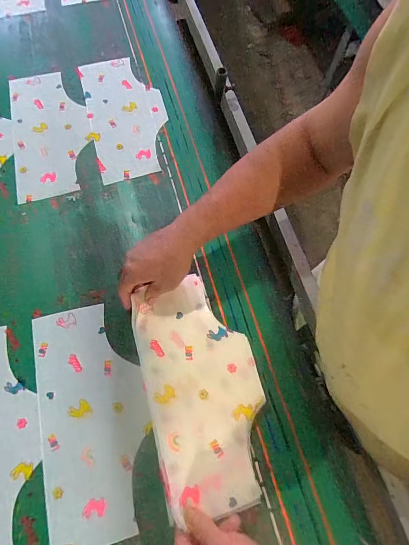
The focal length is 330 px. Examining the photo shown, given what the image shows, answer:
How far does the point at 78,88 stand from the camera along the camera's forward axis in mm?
652

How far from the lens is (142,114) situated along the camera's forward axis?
63.9cm

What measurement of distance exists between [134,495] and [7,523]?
16.6cm

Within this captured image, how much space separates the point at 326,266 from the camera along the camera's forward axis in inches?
14.36

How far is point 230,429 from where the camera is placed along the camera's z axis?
47.5 cm

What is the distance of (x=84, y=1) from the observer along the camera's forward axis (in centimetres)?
74.8

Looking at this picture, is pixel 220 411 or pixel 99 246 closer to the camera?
pixel 220 411

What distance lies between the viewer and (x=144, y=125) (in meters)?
0.635

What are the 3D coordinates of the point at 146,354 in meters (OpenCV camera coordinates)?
(-0.086, 0.120, 0.498)

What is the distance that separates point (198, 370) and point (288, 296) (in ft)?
0.734

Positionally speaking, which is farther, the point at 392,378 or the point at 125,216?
the point at 125,216

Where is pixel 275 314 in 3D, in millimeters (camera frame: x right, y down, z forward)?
(128, 74, 616)

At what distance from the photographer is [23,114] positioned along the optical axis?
63.6 cm

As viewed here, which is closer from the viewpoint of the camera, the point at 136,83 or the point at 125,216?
the point at 125,216

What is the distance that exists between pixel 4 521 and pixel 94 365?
21.3 centimetres

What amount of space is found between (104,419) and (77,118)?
561 millimetres

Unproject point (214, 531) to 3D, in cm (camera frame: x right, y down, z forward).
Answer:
(1.1, 30.0, 41.6)

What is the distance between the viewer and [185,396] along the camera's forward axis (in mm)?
486

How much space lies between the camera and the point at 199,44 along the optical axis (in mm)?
767

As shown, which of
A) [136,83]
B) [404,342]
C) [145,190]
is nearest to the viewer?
[404,342]

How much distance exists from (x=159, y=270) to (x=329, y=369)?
0.798 ft

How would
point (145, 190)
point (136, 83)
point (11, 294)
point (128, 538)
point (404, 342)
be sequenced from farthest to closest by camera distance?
point (136, 83) → point (145, 190) → point (11, 294) → point (128, 538) → point (404, 342)

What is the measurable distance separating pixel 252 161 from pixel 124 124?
12.96 inches
